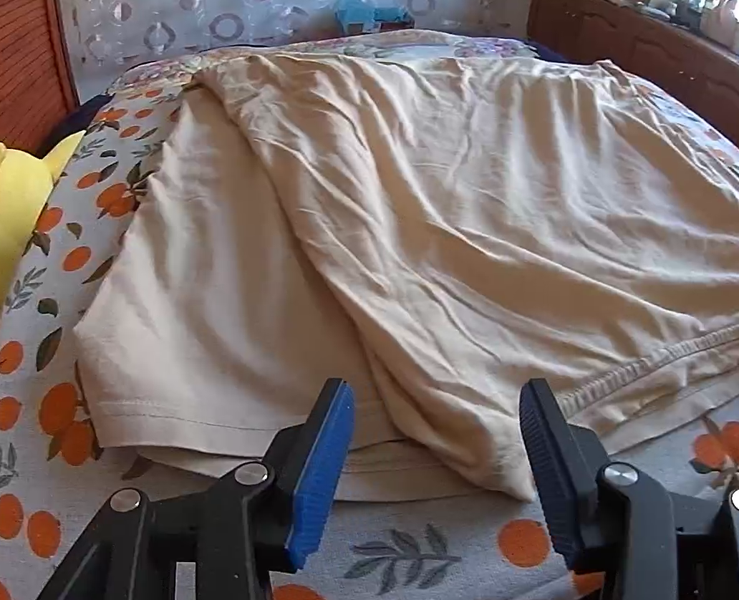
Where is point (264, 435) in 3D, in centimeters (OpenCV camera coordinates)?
(-3.8, 4.8, 14.9)

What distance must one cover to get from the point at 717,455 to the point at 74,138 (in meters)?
0.818

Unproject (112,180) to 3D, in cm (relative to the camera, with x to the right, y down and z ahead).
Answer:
(-18.3, -8.0, 26.4)

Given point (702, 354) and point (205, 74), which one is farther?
point (205, 74)

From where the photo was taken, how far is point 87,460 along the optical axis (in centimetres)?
14.4

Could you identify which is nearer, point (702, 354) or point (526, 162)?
point (702, 354)

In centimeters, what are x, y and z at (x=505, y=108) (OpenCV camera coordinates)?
(11.0, -16.1, 33.3)

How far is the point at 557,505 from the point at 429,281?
13.6cm

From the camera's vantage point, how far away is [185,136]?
0.948 ft

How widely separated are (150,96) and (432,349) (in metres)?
0.377

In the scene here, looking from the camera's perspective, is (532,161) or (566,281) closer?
(566,281)

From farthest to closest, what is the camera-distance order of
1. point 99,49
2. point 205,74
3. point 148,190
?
point 99,49, point 205,74, point 148,190

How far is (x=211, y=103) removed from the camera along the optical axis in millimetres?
324

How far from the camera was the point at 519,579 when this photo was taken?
0.392 feet

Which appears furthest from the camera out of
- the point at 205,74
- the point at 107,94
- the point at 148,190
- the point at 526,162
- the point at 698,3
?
the point at 698,3

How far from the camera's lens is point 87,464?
14.3 centimetres

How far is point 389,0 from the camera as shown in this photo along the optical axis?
1675 mm

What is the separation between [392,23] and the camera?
5.377ft

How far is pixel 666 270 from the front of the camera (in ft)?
0.674

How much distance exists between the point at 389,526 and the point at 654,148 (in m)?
0.339

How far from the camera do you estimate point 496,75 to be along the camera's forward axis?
375 millimetres

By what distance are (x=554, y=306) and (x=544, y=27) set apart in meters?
2.166

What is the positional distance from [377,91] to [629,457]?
309mm
